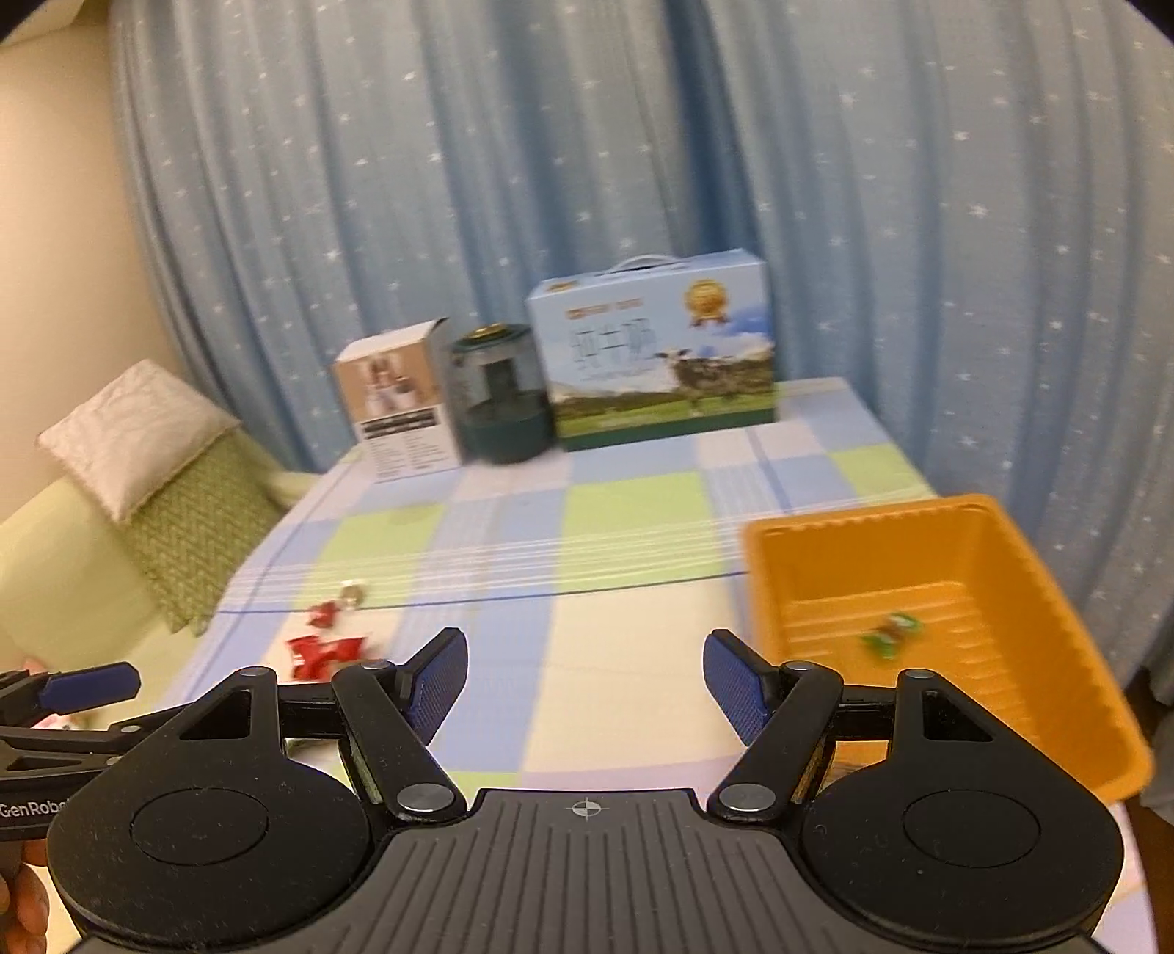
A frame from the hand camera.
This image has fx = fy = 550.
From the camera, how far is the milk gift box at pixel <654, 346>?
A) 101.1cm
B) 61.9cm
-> B
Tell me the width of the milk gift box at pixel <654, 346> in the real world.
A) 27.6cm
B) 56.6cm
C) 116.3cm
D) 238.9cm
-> A
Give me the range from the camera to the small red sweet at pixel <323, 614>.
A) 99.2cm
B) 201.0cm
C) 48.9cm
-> C
